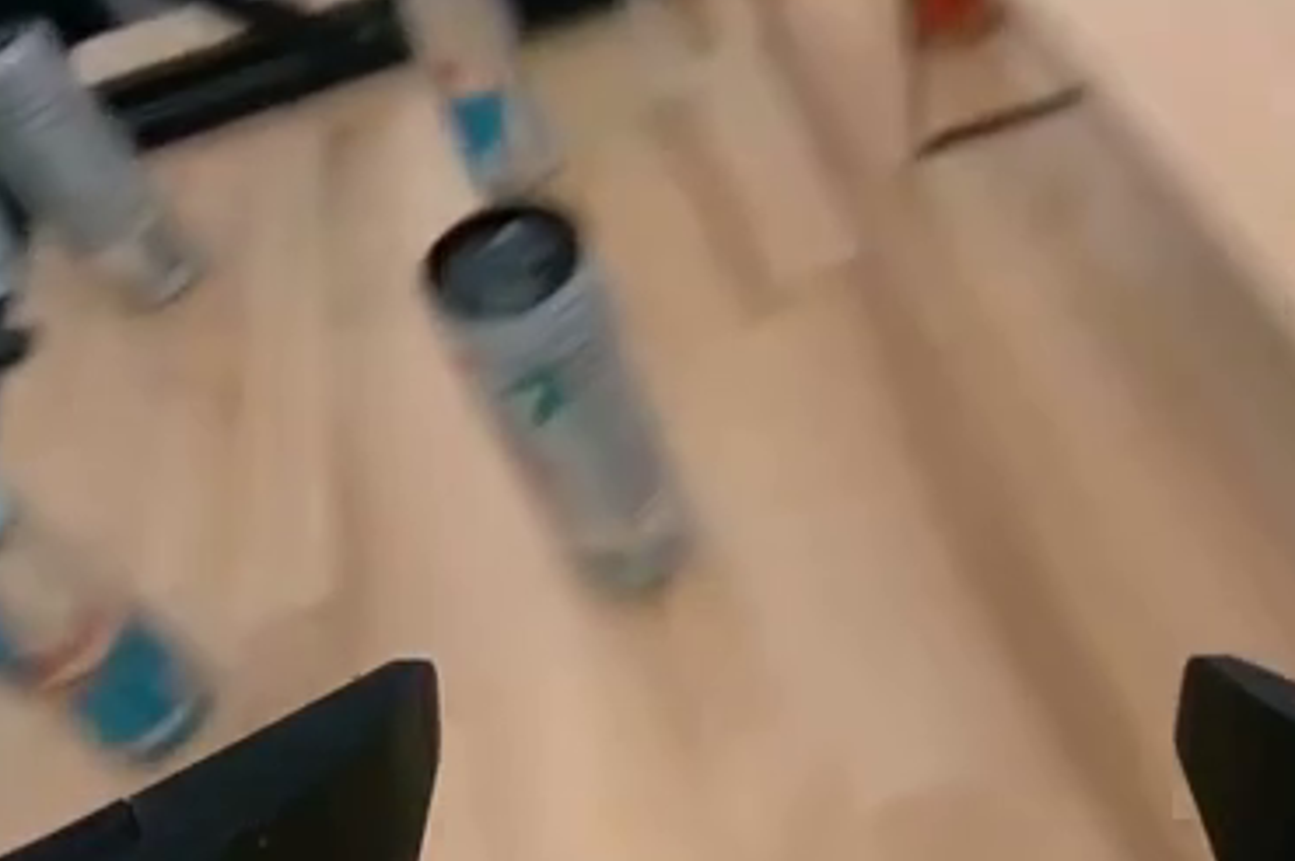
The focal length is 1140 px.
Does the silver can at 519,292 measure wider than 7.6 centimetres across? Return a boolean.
false

